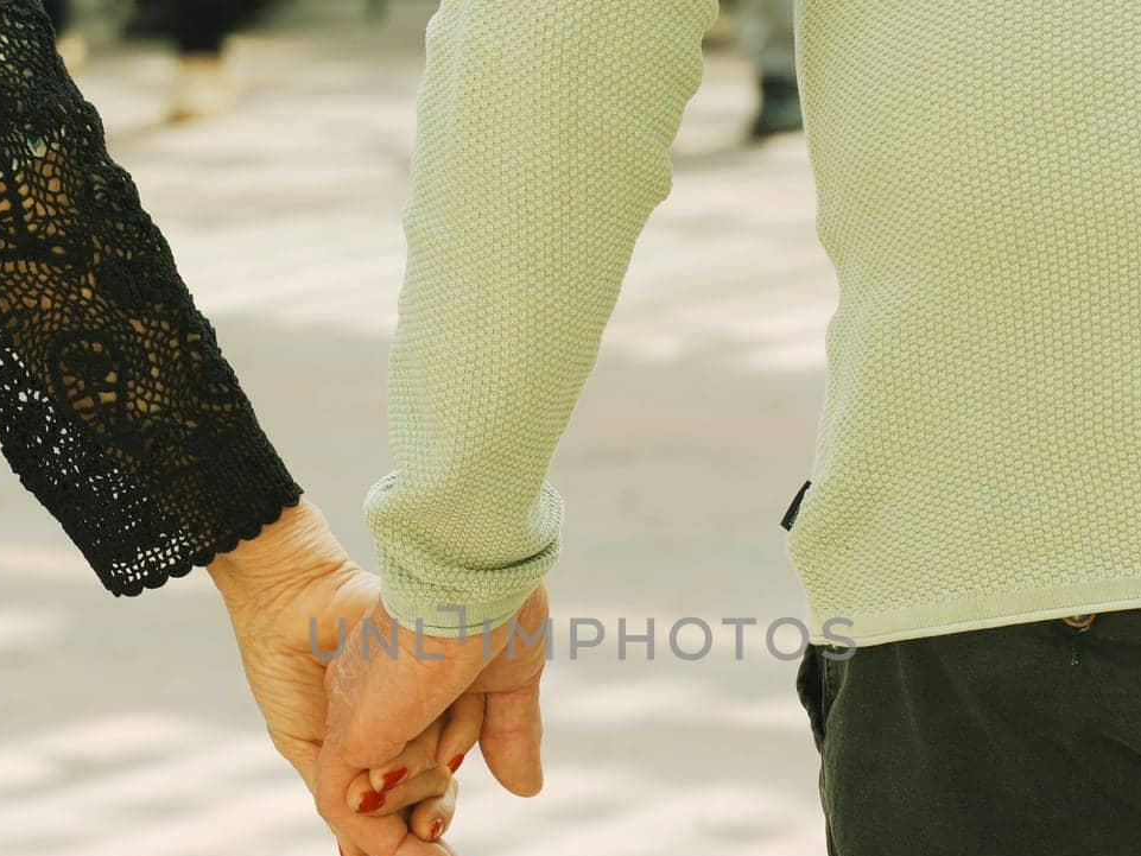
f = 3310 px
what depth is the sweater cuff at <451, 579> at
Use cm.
Approximately 156.7 cm

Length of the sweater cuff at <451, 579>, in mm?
Approximately 78 mm

